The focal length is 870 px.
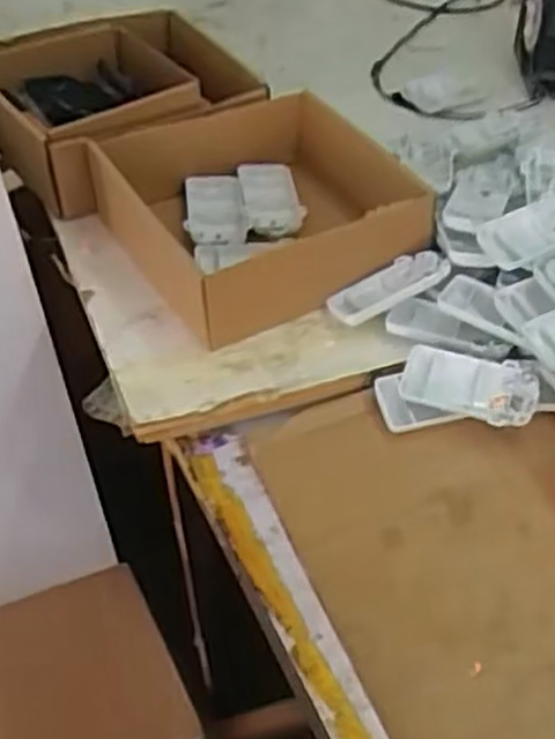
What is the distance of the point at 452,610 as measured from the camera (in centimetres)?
51.1

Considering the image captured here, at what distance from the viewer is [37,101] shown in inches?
32.10

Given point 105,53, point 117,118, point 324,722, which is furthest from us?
point 105,53

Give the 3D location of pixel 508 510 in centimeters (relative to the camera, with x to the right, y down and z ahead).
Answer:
(15.4, 9.5, 56.0)

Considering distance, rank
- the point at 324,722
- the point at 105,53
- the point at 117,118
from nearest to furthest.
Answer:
the point at 324,722 → the point at 117,118 → the point at 105,53

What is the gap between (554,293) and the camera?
2.066ft

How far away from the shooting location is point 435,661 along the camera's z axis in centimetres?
48.7

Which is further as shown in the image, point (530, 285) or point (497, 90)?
point (497, 90)

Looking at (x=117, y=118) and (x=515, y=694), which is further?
(x=117, y=118)

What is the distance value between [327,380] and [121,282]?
184 millimetres

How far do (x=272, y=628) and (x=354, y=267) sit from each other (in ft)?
0.93

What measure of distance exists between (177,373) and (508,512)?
25.0 cm

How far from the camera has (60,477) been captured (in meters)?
0.85

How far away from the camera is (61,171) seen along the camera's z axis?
72.1 centimetres

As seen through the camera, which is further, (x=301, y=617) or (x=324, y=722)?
(x=301, y=617)

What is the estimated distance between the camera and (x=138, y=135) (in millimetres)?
730

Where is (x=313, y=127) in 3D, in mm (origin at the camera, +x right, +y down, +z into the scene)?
(34, -197, 752)

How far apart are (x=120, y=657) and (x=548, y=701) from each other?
54.9 cm

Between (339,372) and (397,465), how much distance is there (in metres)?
0.09

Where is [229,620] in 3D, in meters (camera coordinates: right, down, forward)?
(-0.043, 0.236, 0.809)

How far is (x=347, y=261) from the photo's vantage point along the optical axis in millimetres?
656

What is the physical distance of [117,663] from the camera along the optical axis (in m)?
0.90

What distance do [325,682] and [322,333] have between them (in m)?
0.27
